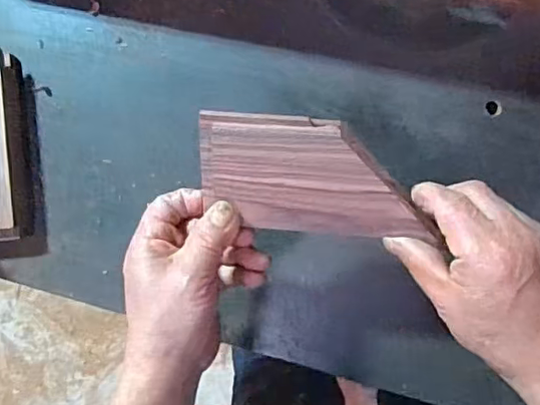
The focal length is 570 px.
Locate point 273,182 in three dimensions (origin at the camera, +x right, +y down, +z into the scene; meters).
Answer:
(0.002, -0.013, 0.370)

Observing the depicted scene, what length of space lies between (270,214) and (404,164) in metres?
0.138

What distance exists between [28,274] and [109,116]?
15.8 cm

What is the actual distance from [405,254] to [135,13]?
12.47 inches

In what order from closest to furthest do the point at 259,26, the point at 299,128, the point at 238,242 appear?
the point at 299,128
the point at 238,242
the point at 259,26

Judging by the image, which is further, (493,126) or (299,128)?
(493,126)

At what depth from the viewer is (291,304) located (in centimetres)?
47.6

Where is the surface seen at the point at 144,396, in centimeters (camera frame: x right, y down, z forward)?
(-7.6, 11.8, 34.9)

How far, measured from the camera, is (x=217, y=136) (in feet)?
1.176

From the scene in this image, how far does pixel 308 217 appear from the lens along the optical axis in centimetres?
37.9

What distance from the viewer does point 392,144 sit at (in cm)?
46.1

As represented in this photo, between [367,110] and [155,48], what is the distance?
0.625 feet

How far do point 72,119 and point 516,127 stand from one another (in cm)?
37.3

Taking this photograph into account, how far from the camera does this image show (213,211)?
0.378 m

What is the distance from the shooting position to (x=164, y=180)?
1.639 feet

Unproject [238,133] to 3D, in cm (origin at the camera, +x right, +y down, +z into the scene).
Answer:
(-1.9, -4.3, 35.6)

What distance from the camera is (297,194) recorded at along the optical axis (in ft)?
1.222

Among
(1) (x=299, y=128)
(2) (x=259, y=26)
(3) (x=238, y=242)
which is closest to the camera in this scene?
(1) (x=299, y=128)

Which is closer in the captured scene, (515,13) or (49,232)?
(515,13)

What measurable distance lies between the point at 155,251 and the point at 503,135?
28.4 cm

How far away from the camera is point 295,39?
0.494m

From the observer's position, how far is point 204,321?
0.362 metres

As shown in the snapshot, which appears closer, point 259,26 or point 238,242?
point 238,242
